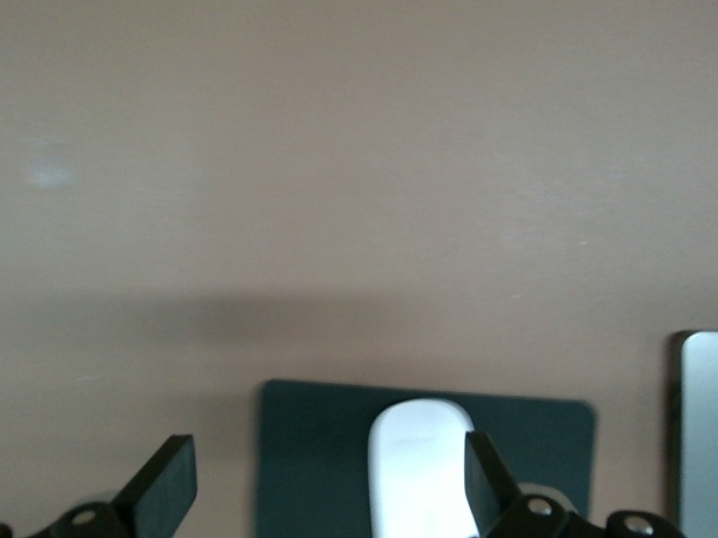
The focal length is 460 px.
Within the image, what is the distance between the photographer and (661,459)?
270mm

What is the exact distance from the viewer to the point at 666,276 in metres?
0.27

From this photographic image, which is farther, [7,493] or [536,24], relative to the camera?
[7,493]

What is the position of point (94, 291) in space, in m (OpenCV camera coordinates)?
(-0.165, 0.014, 0.283)

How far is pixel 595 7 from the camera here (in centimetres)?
26.3

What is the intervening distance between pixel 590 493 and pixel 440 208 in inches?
7.69

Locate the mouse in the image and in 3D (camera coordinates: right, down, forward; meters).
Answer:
(418, 469), at (0.035, 0.116, 0.262)

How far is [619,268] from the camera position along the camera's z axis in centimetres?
26.7

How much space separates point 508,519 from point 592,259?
0.21m

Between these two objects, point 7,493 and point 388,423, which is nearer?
point 388,423

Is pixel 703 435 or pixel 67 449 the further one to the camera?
pixel 67 449

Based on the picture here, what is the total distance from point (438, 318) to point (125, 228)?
200 mm

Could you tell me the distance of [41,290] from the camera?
0.28 m

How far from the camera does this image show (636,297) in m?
0.27

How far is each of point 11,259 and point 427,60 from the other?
28.5cm

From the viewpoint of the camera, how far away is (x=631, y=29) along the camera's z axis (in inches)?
10.34

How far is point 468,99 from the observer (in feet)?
0.88

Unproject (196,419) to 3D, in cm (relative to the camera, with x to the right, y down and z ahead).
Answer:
(-10.1, 9.4, 28.3)
